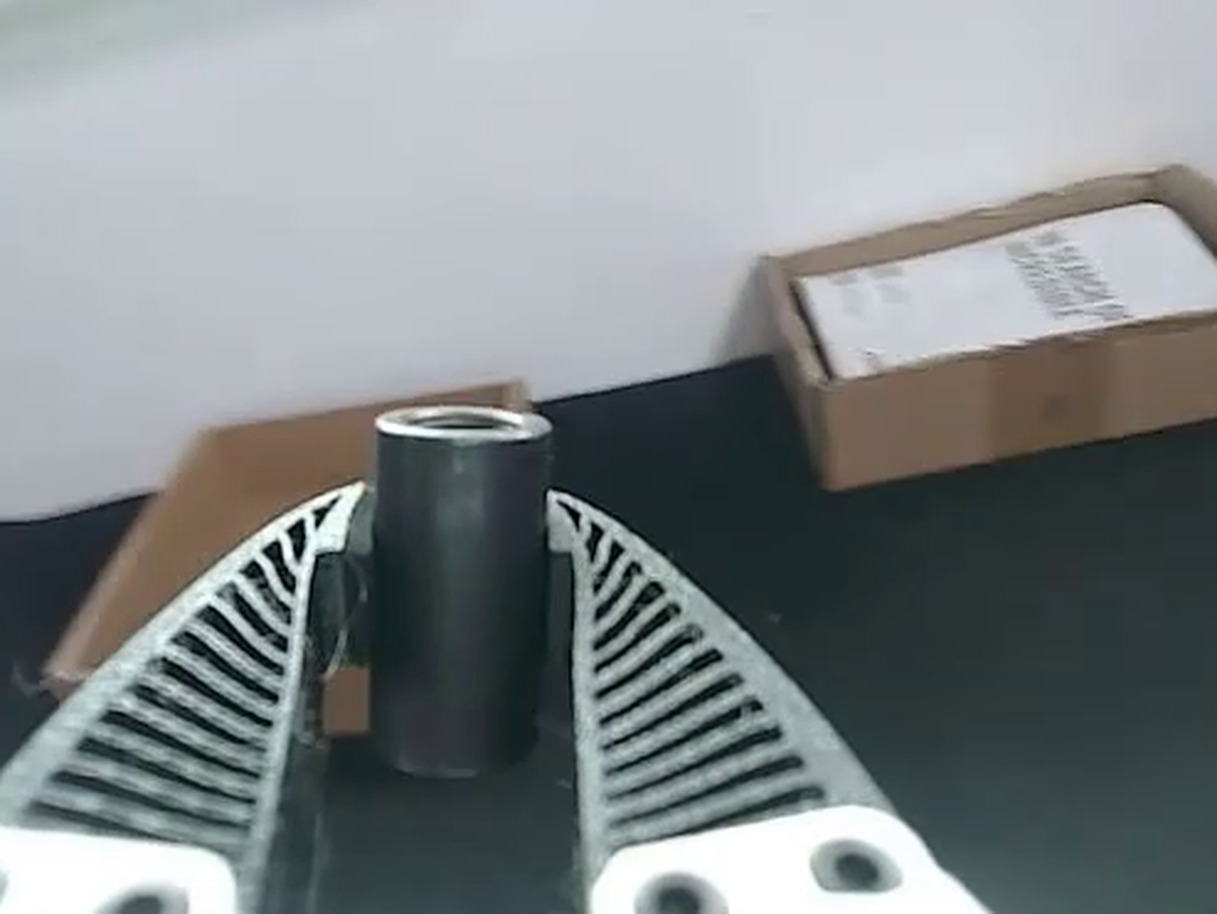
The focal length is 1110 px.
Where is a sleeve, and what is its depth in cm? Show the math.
Location: (461, 590)
Endpoints: (351, 592), (550, 592)
Apparent size = 550 - 351 = 199 px
True size ≈ 2.2 cm
Depth = focal length × true size / apparent size = 1110 × 2.2 / 199 = 12.3 cm
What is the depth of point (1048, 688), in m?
0.34
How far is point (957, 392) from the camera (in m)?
0.41
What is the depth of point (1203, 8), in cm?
44.1
